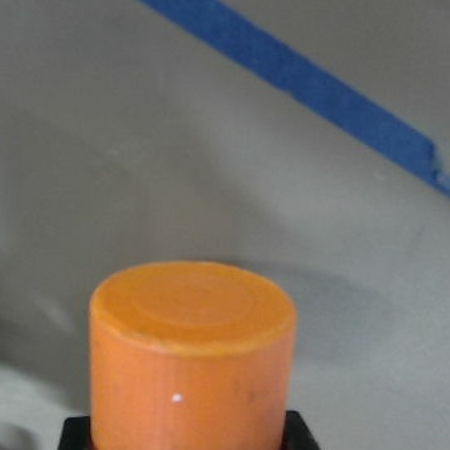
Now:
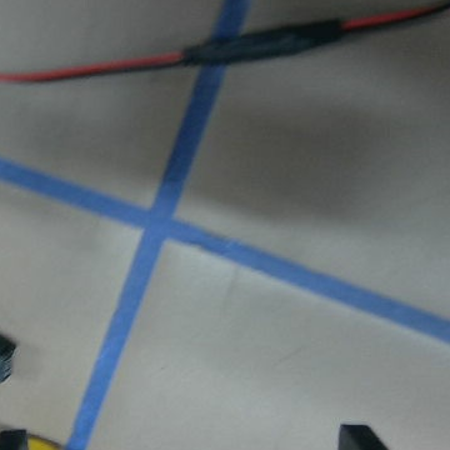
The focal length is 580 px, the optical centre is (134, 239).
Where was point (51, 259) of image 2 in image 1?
out of view
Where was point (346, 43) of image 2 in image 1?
out of view
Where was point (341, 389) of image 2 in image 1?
[207, 213]
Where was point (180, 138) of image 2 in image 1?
out of view
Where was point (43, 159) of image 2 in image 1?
out of view
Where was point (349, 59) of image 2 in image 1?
out of view
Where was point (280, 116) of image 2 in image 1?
out of view
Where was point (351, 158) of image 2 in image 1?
out of view
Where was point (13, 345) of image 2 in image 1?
out of view
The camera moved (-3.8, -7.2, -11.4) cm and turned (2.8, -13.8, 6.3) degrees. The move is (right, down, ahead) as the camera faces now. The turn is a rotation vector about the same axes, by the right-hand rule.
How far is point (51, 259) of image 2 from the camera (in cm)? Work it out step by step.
Same point in image 1: out of view, so can't triangulate
Depth by eye ≈ 26.5 cm
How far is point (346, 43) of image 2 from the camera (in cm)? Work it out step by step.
Same point in image 1: out of view, so can't triangulate
Depth by eye ≈ 22.1 cm
